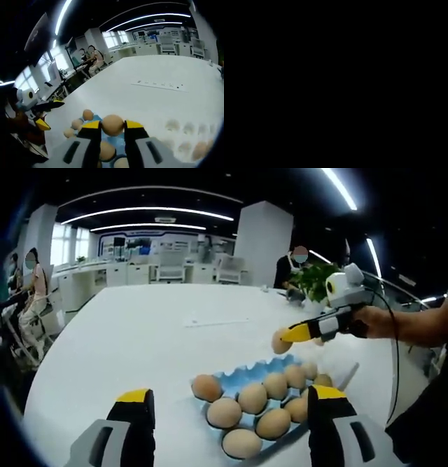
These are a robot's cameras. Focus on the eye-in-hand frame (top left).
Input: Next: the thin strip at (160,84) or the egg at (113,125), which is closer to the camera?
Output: egg
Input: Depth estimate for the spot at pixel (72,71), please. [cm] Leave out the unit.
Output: 191.2
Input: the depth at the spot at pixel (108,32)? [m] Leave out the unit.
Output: 4.587
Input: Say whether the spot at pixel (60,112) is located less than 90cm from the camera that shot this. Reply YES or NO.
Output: YES
